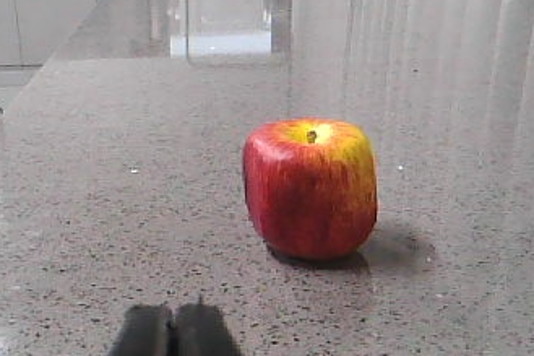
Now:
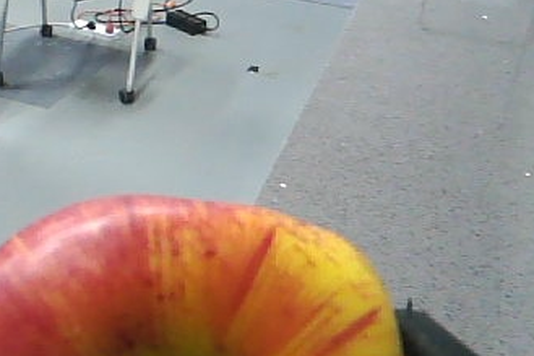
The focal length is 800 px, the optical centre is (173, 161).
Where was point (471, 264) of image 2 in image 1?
[253, 87]
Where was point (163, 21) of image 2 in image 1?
out of view
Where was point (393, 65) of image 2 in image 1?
[155, 9]
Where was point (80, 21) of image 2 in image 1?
out of view
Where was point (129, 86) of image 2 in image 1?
out of view
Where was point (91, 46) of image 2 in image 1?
out of view
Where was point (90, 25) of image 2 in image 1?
out of view
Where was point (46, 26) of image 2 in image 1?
out of view
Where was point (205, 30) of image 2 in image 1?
out of view
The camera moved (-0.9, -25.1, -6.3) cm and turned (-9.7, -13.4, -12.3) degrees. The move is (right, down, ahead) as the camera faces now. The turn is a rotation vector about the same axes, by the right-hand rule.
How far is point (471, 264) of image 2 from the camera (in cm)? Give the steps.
Same point in image 1: (253, 87)
Lens distortion: small
Without the rotation = (253, 87) rotated by (9.7, 13.4, 12.3) degrees = (486, -19)
Parallax in y = -19 - 264 = -283 px
Pixels from centre = -19 - 161 = -180 px
Depth = (focal length * move down - pixels from centre * move ahead) / parallax = (800 * (-25.1) - (-180) * (-6.3)) / (-283) = (-20080 - 1134) / (-283) = -21214 / (-283) = 75.0 cm
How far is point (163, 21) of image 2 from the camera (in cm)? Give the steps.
Same point in image 1: out of view, so can't triangulate
Depth by eye ~ 348.9 cm
